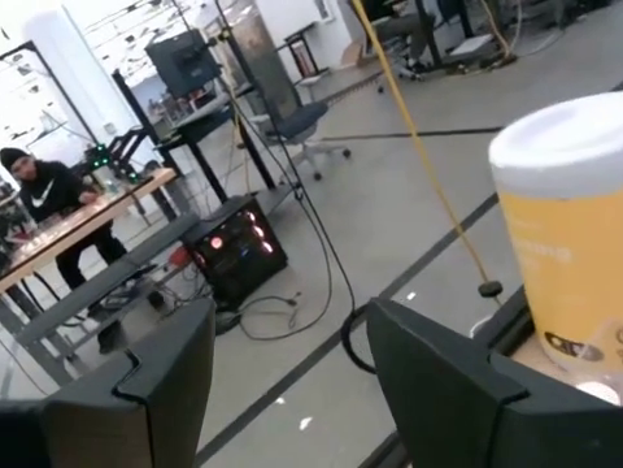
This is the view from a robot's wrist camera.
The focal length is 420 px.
Question: How much should the claw move across and up or down to aim at the yellow container at pixel (576,155) (cm)?
Answer: Right 19.9 cm, up 1.4 cm

Question: if the hand moves 9 cm straight ahead, does it still fall short of the yellow container at pixel (576,155)
Reply YES or NO.
Answer: YES

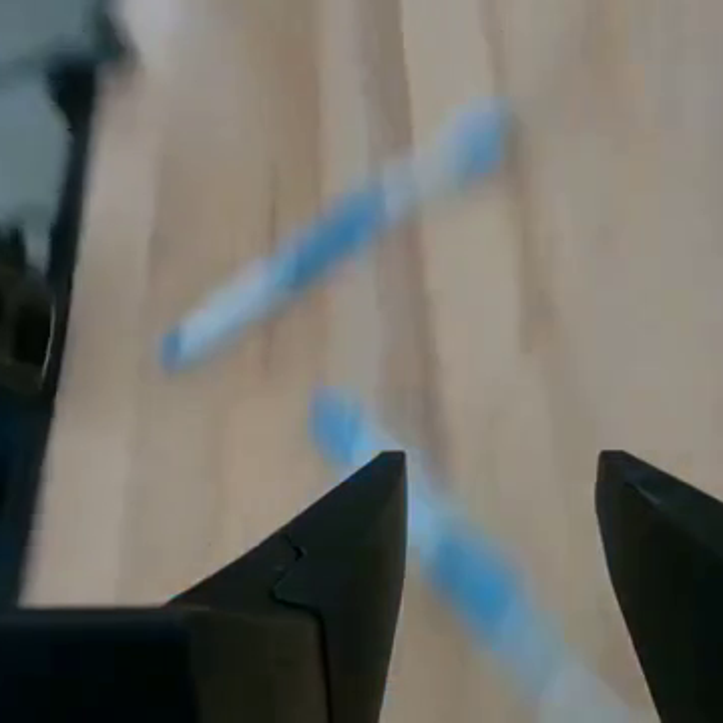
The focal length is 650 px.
Question: How much should the claw move across and up or down to aim at the toothbrush at pixel (460,159) (cm)?
Answer: Left 0.1 cm, up 4.0 cm

Question: if the hand moves 10 cm straight ahead, does it still fall short of the toothbrush at pixel (460,159)
Reply YES or NO.
Answer: YES

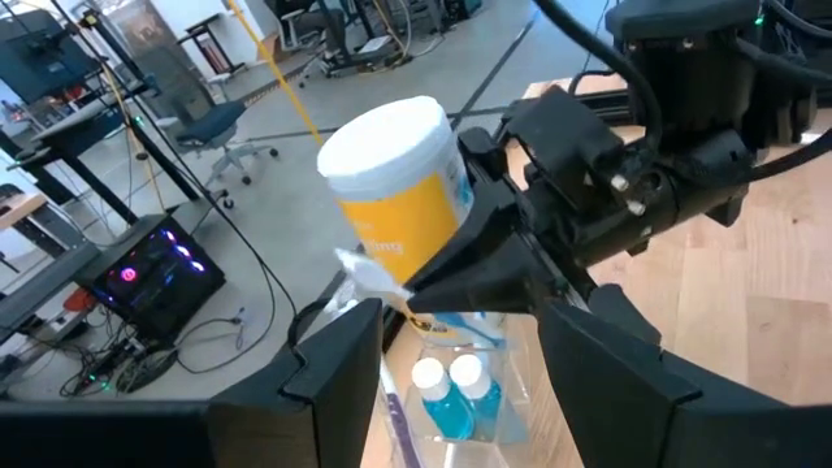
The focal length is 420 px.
Question: How much should the claw move across and up or down to aim at the yellow container at pixel (391,167) (cm)?
Answer: Left 3.0 cm, up 0.3 cm

Question: if the hand moves 30 cm straight ahead, does it still fall short of the white cap at pixel (429,375)
Reply YES or NO.
Answer: NO

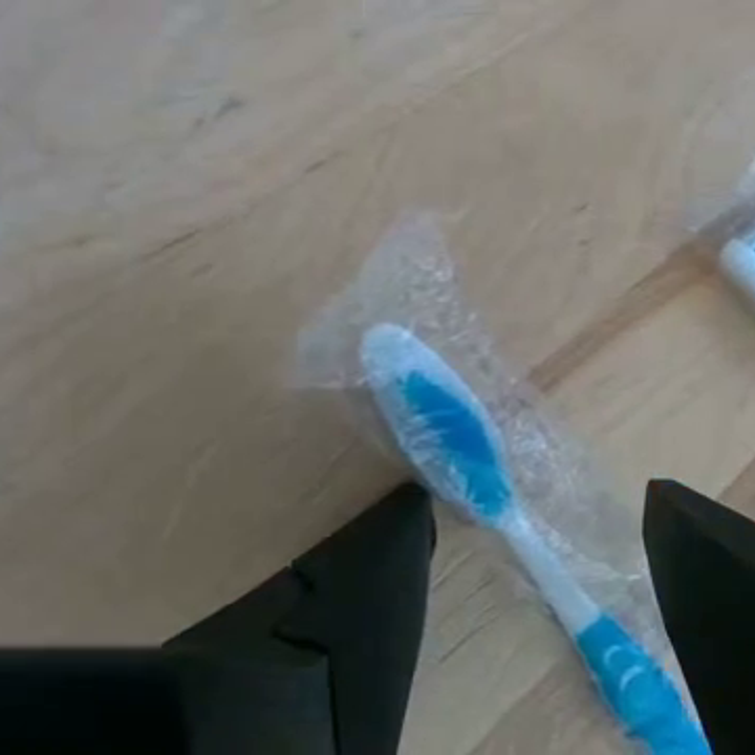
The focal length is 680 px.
Question: How much should the claw move across and up or down to aim at the toothbrush at pixel (437,418) (cm)?
Answer: Left 1.5 cm, up 1.8 cm

